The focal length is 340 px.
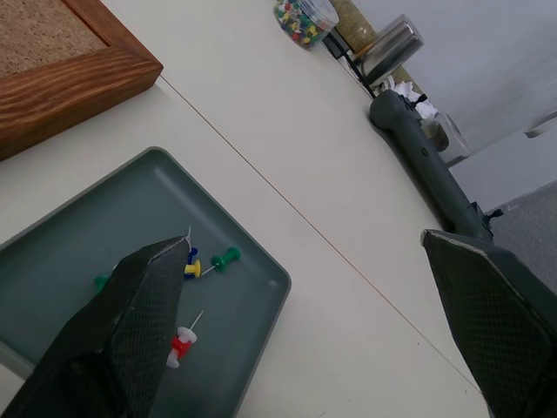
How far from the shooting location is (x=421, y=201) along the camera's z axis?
44.4 cm

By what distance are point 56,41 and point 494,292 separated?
0.180 meters

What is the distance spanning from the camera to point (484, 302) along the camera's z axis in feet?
0.232

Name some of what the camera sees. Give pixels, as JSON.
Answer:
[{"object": "tray", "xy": [79, 252]}]

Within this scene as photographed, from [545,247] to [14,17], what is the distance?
2.045ft

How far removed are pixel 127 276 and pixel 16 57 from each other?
11.5cm

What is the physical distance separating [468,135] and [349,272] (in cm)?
37.0

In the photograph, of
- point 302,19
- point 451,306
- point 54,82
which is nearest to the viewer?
point 451,306

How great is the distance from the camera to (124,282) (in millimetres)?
67

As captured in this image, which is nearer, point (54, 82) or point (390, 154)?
point (54, 82)

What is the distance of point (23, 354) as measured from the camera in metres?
0.100

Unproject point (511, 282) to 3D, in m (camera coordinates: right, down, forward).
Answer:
(0.045, 0.014, 0.064)

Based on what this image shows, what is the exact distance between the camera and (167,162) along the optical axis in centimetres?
17.0

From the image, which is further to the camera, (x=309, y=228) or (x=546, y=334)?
(x=309, y=228)

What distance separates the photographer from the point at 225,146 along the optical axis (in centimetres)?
22.7

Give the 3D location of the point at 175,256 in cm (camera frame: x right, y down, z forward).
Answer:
(-2.5, 1.2, 8.8)

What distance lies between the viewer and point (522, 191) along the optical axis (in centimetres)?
57.0

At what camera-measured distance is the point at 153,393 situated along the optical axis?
72 mm
